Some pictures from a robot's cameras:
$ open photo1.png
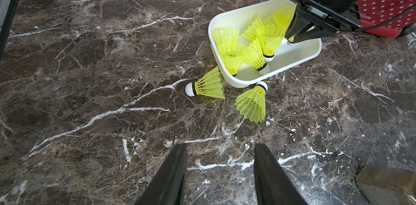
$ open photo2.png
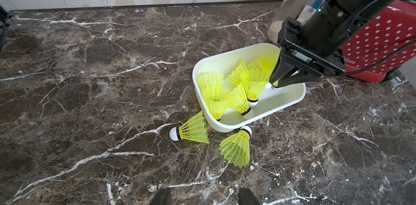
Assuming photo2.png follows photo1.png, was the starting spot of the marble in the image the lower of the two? no
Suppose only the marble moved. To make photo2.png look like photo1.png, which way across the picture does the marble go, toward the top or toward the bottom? toward the top
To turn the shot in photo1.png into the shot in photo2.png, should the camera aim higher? yes
